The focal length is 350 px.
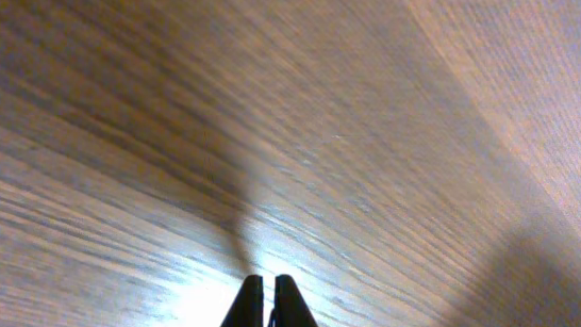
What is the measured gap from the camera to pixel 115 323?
9.9cm

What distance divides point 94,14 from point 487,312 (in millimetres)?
215

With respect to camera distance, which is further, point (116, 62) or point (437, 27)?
point (437, 27)

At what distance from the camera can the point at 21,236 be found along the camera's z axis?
3.19 inches

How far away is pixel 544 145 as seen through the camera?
0.153 m

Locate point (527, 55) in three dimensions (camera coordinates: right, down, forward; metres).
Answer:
(0.086, -0.039, 0.130)

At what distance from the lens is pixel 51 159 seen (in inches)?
3.08

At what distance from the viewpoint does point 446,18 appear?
0.110m

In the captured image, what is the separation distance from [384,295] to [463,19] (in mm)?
107

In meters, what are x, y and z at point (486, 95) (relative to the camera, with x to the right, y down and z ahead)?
(0.071, -0.025, 0.129)

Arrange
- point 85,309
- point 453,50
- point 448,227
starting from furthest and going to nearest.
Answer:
point 448,227, point 453,50, point 85,309

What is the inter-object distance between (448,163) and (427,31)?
0.050 m

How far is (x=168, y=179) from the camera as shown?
9.2 cm

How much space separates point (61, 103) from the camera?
0.249 ft

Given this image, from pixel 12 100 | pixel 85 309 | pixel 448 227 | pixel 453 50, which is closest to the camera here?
pixel 12 100

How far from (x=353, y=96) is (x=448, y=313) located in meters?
0.127

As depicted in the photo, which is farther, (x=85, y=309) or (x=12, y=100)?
(x=85, y=309)

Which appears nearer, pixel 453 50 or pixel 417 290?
pixel 453 50

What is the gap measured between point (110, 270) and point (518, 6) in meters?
0.154

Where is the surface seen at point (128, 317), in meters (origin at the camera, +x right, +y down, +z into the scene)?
(-0.049, 0.047, 0.100)

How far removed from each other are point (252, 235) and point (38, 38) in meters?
0.075

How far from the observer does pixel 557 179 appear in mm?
166

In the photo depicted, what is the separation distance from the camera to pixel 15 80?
0.071m
